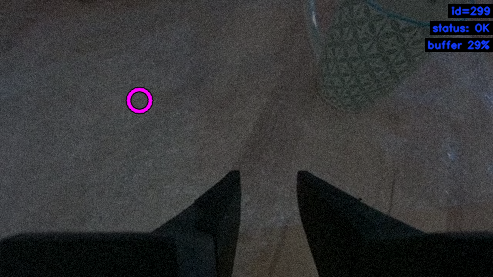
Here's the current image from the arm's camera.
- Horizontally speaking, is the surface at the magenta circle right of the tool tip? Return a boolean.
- false
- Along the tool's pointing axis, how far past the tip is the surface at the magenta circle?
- approx. 0.145 m
